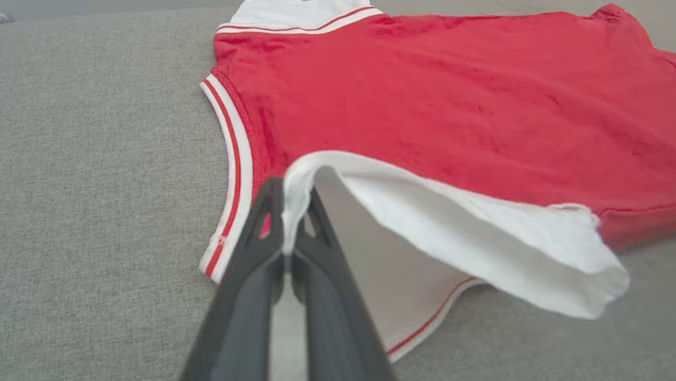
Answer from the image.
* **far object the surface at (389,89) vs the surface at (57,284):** The surface at (389,89)
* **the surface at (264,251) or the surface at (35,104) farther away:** The surface at (35,104)
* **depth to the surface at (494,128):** 30 centimeters
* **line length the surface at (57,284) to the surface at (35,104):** 15 centimeters
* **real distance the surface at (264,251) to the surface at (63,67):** 31 centimeters
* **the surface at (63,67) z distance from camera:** 27 centimeters
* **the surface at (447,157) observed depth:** 27 centimeters
